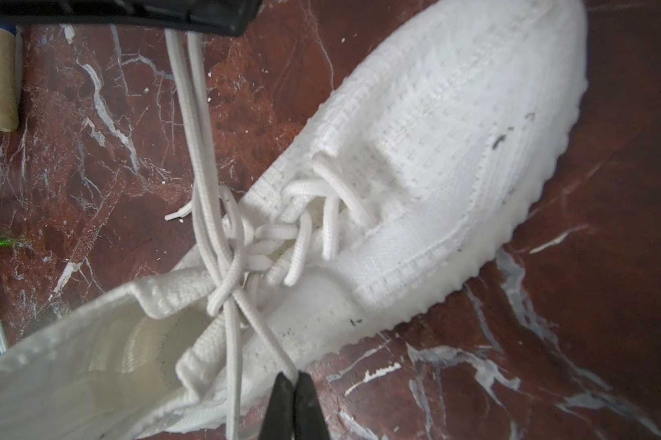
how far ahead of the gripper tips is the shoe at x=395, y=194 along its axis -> Around 3.4 cm to go.
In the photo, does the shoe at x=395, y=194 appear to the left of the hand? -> nope
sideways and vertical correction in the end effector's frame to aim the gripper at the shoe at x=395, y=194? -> It's 4.1 cm right and 5.2 cm up.
